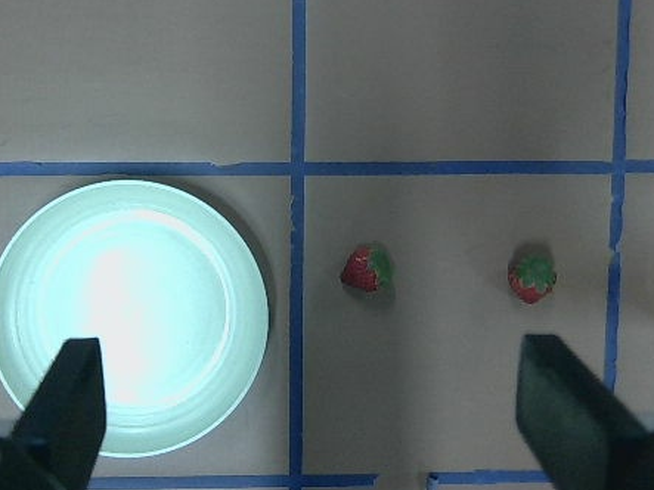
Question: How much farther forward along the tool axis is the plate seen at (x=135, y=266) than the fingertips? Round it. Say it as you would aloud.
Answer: thirteen inches

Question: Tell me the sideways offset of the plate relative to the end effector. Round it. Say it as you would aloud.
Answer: left: four inches

